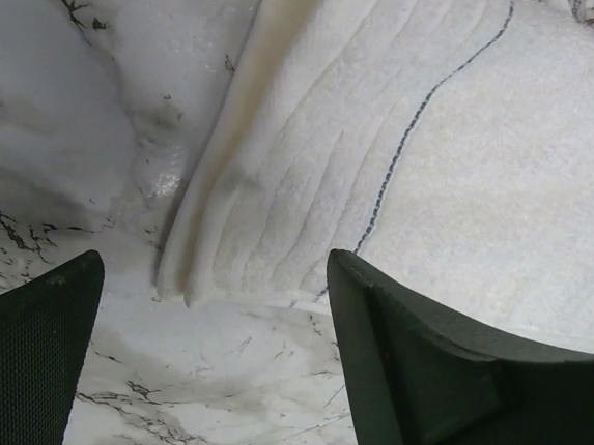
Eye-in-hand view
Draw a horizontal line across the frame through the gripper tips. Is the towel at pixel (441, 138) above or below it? above
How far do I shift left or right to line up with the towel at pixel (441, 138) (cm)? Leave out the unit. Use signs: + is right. 9.0
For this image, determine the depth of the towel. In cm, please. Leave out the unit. 18.0
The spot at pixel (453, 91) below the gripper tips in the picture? no
